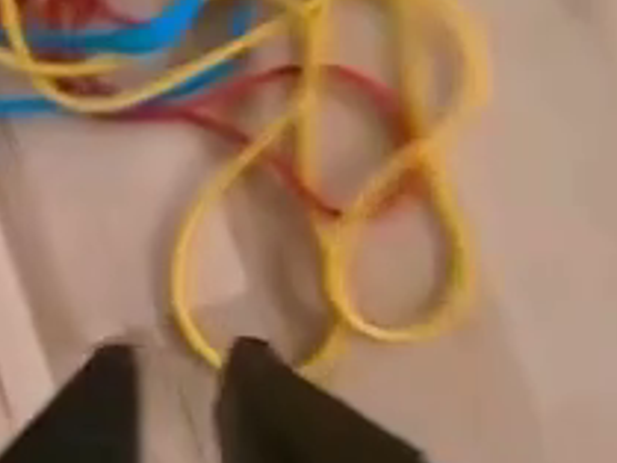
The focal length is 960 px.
In this image, the depth of pixel x=90, y=187 is roughly 19.0 cm.
Measured from the camera, pixel x=187, y=107 is 18.9 cm away.
The Euclidean distance from pixel x=90, y=187 to pixel x=169, y=349 measures 3.6 cm.
